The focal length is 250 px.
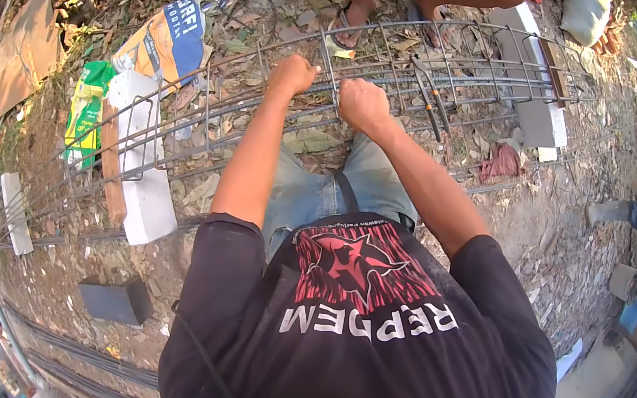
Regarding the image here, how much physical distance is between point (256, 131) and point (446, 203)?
0.307 m

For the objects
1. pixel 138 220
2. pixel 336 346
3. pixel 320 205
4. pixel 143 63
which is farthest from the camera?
pixel 143 63

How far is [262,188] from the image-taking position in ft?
1.174

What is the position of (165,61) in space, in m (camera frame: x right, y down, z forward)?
(-0.576, -0.523, 0.709)

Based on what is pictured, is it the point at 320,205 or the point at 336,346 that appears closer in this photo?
the point at 336,346

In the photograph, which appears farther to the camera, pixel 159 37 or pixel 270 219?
pixel 159 37

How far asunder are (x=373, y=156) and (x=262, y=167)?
338mm

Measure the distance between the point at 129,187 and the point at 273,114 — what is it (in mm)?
559

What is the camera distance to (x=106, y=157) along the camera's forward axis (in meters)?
0.540

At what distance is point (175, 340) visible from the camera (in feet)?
0.628

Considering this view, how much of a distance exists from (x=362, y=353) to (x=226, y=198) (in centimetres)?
25.9

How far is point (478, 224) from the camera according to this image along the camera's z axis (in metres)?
0.306

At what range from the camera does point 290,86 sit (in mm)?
405

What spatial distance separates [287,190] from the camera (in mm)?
571

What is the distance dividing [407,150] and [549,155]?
0.982m

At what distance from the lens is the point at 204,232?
0.962 feet

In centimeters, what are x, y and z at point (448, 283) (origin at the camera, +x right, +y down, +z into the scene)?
(14.0, 9.0, 23.2)

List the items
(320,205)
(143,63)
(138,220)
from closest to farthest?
(320,205), (138,220), (143,63)

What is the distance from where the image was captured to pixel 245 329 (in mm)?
208

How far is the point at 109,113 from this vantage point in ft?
1.737

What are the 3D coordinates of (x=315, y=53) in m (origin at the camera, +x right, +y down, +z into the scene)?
(-0.008, -0.485, 0.732)

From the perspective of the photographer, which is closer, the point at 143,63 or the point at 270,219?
the point at 270,219

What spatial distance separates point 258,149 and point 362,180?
0.910 feet
